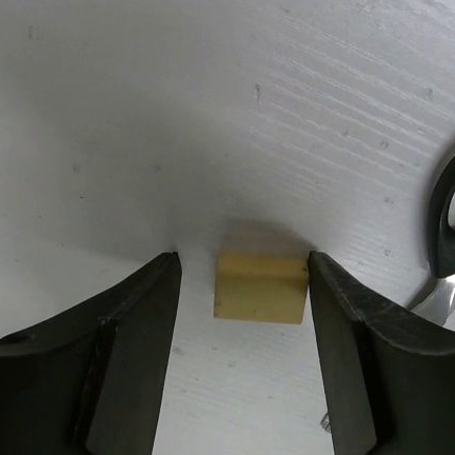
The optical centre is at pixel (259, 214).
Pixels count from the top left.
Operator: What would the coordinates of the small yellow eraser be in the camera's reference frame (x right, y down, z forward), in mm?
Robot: (0, 25, 140)
